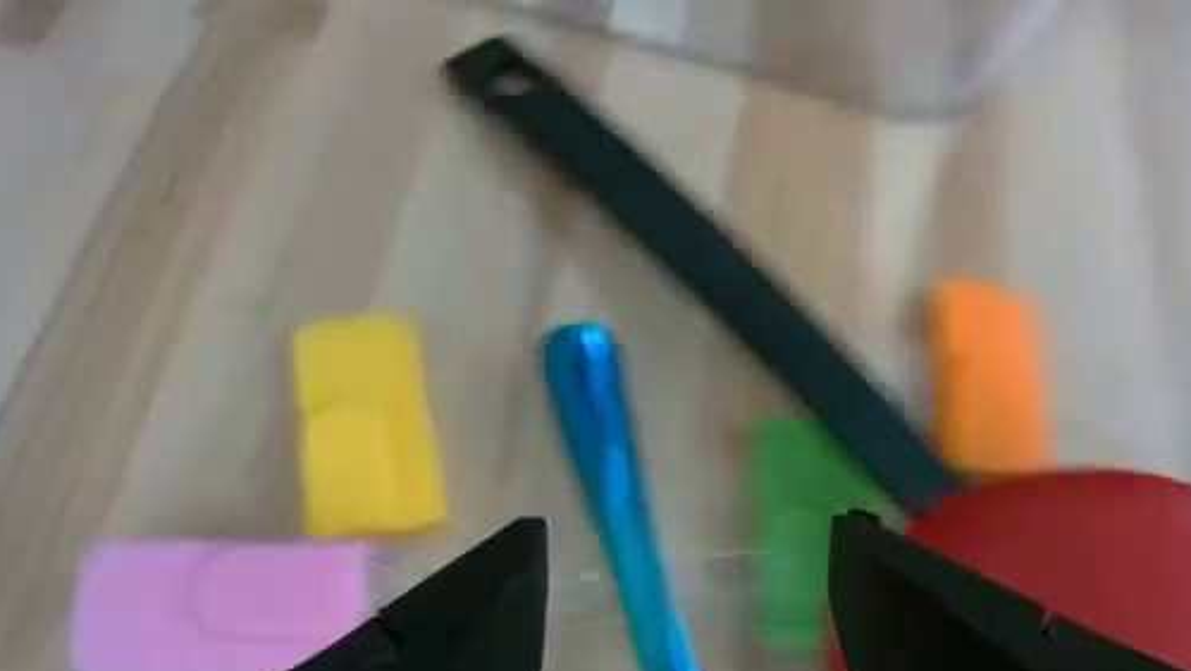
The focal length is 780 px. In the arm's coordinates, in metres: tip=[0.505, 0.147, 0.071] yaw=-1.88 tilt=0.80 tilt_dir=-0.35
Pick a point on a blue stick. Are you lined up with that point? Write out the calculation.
Blue stick: at (616, 538)
Where the gripper would land if lowered straight down: (663, 651)
Error right in the image: about -0.011 m
Error up in the image: about 0.026 m
Image right, in the arm's axes = (cos(yaw), sin(yaw)) = (cos(-1.88), sin(-1.88)) = (-0.304, -0.953)
Image up, in the arm's axes = (-sin(yaw), cos(yaw)) = (0.953, -0.304)
Move = error right * image right + error up * image up = -0.011 * (-0.304, -0.953) + 0.026 * (0.953, -0.304) = (0.028, 0.003) m
New position = tip + move = (0.505, 0.147) + (0.028, 0.003) = (0.533, 0.150) m
Distance to move = sqrt(0.028^2 + 0.003^2) = 0.028 m
Lined up (within 0.02 m)? 0.028 >= 0.02, so no
